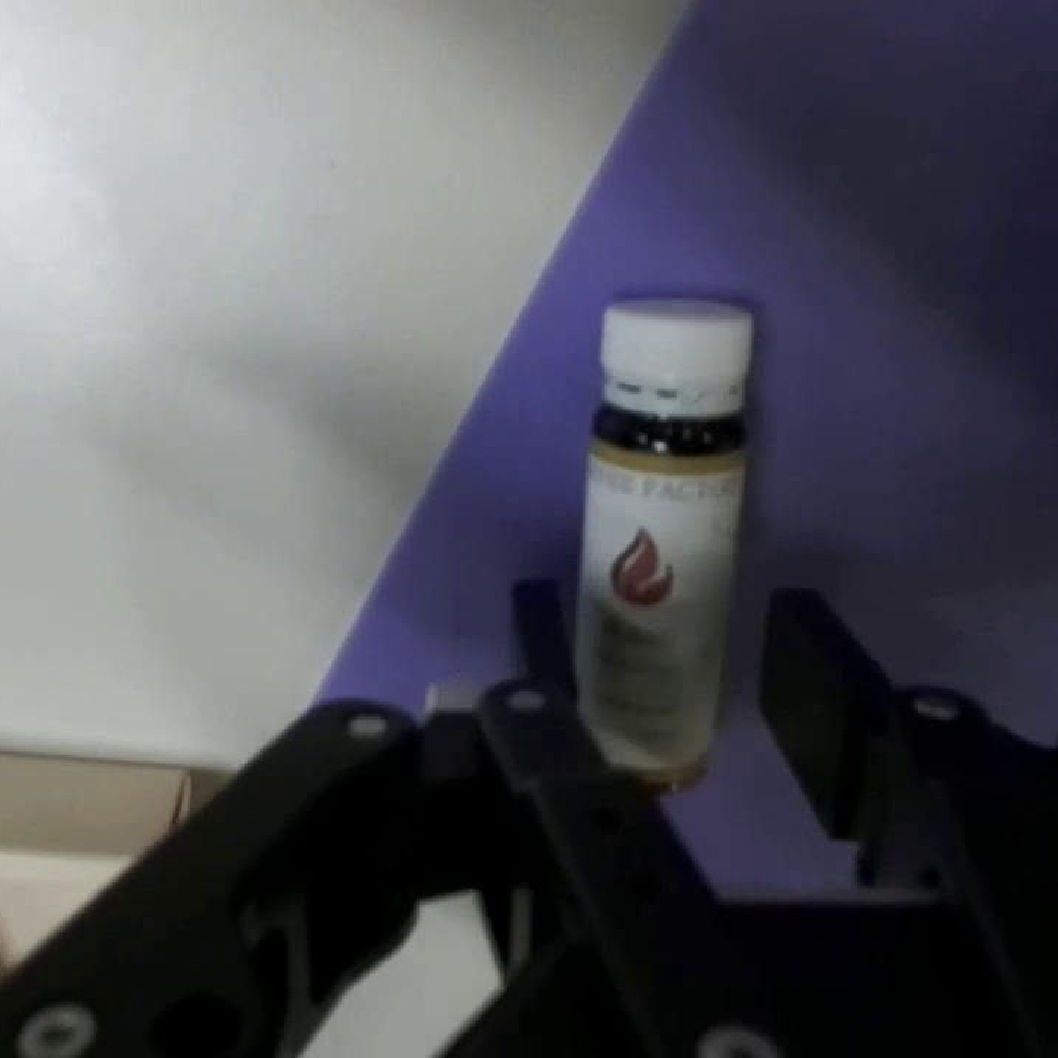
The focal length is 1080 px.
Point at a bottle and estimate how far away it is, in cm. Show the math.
Pixel: (678, 343)
Edge pixels: (584, 536), (735, 549)
Apparent size = sqrt((735 - 584)^2 + (549 - 536)^2) = 152 px
Real size: about 2.3 cm
Distance = focal length * real size / apparent size = 1080 * 2.3 / 152 = 16.3 cm
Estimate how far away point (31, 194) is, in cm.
15.5
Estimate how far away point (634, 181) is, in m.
0.162
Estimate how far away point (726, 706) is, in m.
0.199
